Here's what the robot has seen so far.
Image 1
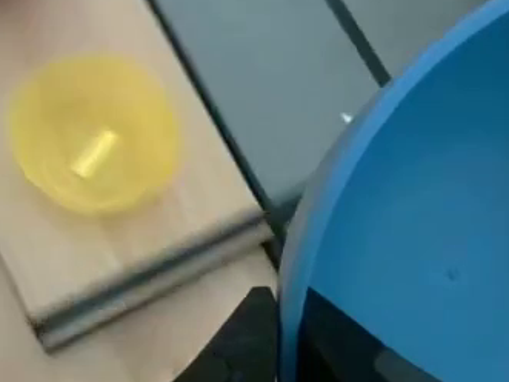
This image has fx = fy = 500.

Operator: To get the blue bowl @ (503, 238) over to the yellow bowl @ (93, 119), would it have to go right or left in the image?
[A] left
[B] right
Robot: A
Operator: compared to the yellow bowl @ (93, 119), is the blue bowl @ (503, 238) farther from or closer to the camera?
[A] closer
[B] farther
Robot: A
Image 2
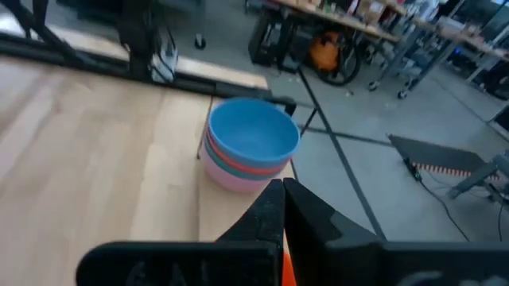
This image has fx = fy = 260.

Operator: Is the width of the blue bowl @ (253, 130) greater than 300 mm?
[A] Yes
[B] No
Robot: B
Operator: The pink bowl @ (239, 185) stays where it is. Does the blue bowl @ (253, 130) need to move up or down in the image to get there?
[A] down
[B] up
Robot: A
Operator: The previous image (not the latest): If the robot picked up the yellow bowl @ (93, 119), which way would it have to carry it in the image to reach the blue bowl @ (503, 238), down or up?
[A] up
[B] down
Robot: B
